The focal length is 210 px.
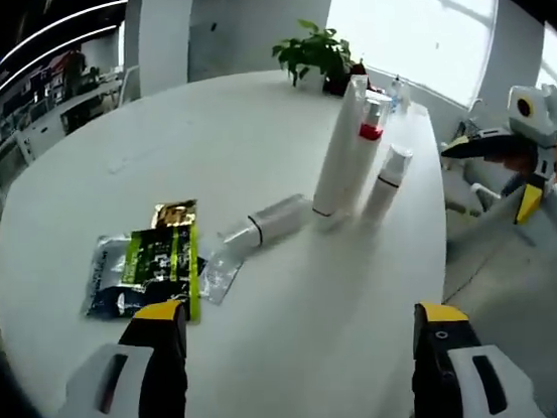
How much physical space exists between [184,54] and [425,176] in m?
3.055

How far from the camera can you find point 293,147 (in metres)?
0.428

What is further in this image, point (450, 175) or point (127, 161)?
point (450, 175)

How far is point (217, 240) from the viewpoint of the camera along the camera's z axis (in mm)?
244

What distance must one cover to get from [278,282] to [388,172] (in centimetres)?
16.9

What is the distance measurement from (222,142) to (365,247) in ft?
1.123

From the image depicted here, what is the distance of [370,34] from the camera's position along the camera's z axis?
154.0 cm

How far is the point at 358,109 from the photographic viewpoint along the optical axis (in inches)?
6.38

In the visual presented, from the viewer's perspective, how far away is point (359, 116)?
0.174 m

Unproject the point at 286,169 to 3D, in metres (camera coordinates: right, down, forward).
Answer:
(0.013, -0.068, 0.364)

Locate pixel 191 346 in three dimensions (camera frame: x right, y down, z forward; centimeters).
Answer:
(-8.3, 12.4, 15.4)

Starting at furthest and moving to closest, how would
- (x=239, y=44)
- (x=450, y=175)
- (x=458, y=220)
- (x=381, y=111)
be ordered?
(x=239, y=44), (x=450, y=175), (x=458, y=220), (x=381, y=111)

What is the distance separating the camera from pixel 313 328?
177mm

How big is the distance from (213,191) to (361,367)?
0.291m

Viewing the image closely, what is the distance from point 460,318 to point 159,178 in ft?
1.324

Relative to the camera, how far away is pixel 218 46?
2385mm

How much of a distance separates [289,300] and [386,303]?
0.107m

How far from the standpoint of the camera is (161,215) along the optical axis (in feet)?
0.864

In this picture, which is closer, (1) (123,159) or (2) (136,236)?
(2) (136,236)

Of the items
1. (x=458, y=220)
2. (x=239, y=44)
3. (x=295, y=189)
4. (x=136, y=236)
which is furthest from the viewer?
(x=239, y=44)

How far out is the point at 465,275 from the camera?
0.219 meters

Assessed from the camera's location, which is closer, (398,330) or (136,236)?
(398,330)

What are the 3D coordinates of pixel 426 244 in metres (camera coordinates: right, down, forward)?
(0.219, 0.053, 0.259)
